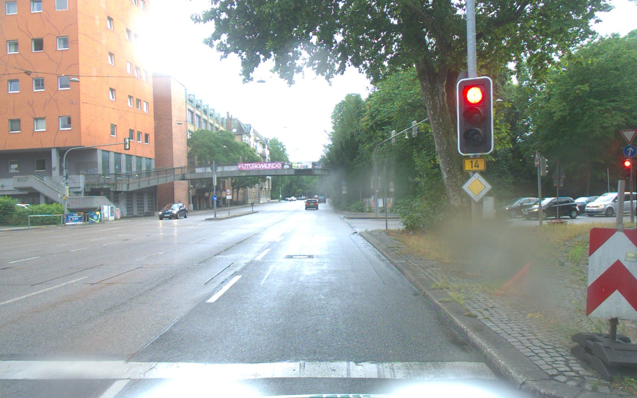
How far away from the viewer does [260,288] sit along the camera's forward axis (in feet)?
30.9

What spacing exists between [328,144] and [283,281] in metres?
61.8

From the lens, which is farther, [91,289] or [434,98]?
[434,98]

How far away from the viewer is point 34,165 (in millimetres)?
59133

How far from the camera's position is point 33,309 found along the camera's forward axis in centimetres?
771

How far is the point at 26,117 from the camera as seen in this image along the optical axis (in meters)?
56.0

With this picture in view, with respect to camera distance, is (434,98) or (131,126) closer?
(434,98)

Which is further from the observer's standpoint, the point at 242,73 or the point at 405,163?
the point at 405,163

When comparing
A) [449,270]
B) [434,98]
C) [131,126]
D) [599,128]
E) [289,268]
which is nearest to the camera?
[449,270]

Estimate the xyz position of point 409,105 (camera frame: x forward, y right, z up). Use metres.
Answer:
(52.41, 8.44, 8.37)

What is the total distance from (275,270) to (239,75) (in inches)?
342

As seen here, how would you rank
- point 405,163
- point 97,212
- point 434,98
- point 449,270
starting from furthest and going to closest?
1. point 405,163
2. point 97,212
3. point 434,98
4. point 449,270

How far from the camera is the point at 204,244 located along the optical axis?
19.3 meters

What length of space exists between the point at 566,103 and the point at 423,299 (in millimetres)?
55234

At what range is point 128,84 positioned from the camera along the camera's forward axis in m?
65.5

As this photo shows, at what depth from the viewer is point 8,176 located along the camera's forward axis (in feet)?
196

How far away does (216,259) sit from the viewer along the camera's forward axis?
14.2 metres

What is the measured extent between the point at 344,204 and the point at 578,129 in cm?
2597

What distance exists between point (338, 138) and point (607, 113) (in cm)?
3171

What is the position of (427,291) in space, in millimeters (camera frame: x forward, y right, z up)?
(8642, 1672, -1476)

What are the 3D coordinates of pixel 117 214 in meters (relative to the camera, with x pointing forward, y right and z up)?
(55.65, -21.40, -1.87)

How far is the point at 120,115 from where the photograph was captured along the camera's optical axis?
63440mm

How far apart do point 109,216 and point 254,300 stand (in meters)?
50.2
